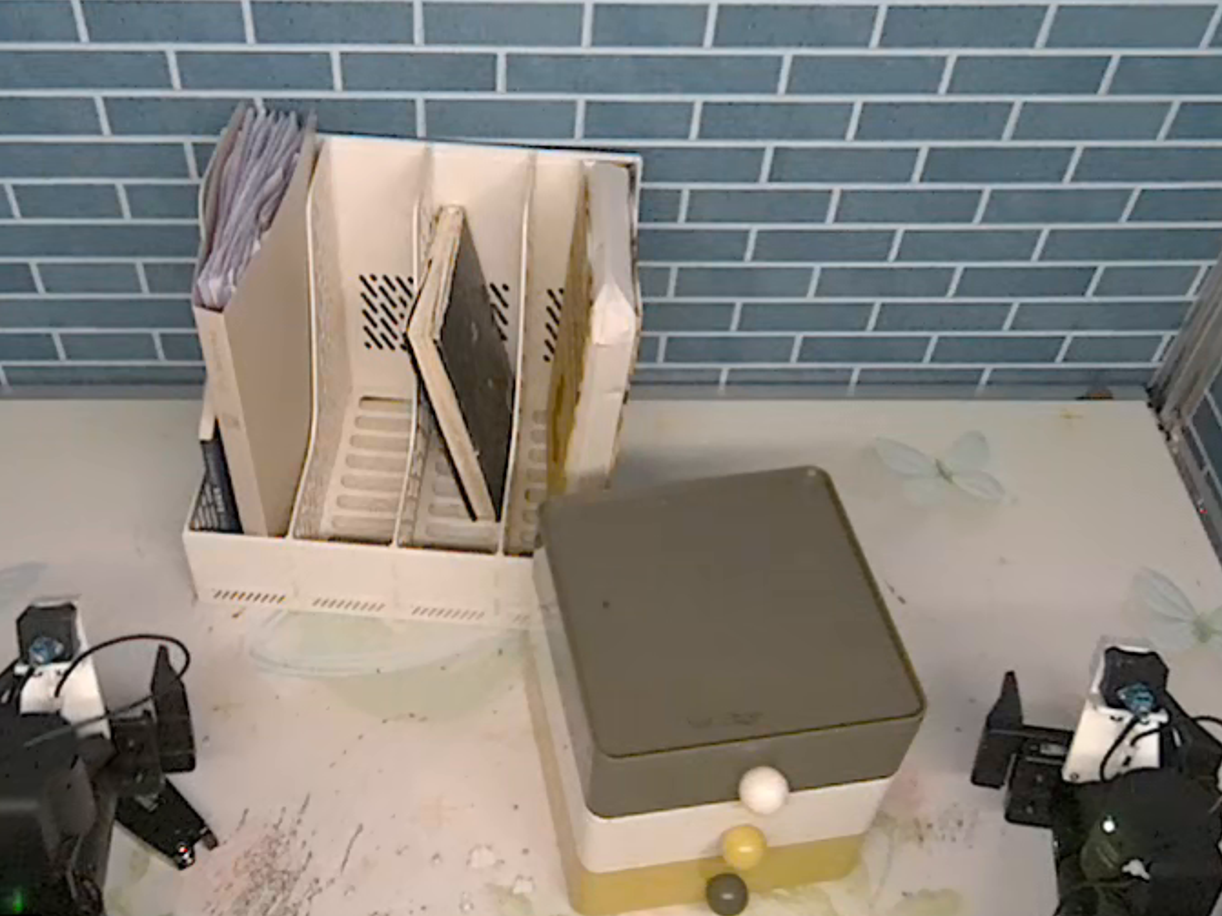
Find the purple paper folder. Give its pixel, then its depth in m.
(264, 150), 0.975 m
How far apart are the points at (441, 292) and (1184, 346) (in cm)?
71.2
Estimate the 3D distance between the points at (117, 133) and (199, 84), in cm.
8.0
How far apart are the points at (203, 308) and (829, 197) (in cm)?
54.6
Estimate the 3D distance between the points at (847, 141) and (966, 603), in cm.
38.8
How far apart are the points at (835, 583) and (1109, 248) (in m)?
0.523
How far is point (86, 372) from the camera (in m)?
1.255
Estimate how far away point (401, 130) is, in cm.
106.3
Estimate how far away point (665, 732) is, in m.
0.769
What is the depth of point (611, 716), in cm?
78.5
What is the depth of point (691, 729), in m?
0.776
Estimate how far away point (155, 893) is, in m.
0.929
